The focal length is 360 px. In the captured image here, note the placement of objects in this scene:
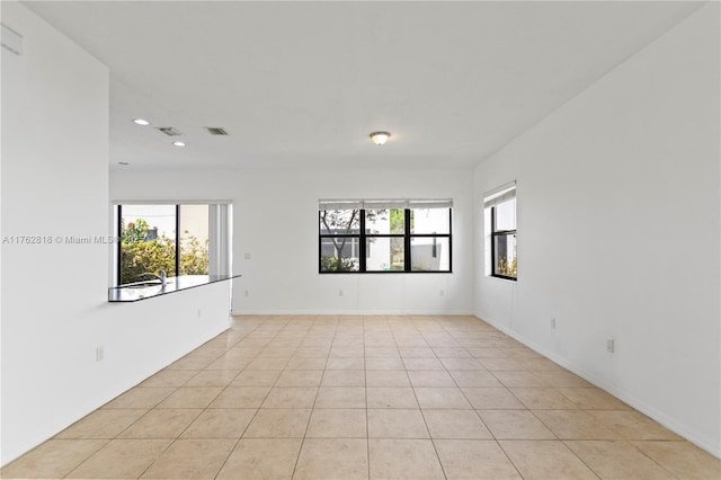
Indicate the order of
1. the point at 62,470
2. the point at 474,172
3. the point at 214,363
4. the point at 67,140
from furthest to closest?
the point at 474,172 > the point at 214,363 > the point at 67,140 > the point at 62,470

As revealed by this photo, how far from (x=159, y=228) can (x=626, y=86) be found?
727cm

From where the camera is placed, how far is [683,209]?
228cm

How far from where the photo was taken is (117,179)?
21.5ft

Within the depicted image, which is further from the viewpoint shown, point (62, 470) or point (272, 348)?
point (272, 348)

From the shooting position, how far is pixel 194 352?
4.20 meters

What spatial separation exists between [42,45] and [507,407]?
3.99m

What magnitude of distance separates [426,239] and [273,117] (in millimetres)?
3740

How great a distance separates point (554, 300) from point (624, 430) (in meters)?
1.57

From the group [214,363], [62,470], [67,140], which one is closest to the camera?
[62,470]

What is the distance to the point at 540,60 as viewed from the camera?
107 inches

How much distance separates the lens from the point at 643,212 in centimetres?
260

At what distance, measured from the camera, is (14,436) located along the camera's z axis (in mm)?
2029

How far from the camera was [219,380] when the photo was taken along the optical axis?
3299 millimetres

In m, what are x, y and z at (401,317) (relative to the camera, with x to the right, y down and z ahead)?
(0.72, 1.35, 6.30)

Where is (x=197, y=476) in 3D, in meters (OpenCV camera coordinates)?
(-0.86, 1.25, 1.91)

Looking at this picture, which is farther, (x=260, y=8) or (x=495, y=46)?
(x=495, y=46)

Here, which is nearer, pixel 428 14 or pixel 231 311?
pixel 428 14

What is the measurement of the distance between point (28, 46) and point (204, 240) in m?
5.03

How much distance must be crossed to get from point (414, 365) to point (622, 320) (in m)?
1.86

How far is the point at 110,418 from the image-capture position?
253 cm

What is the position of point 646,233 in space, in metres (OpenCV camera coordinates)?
(2.04, -0.04, 2.58)

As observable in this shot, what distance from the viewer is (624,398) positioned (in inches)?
109
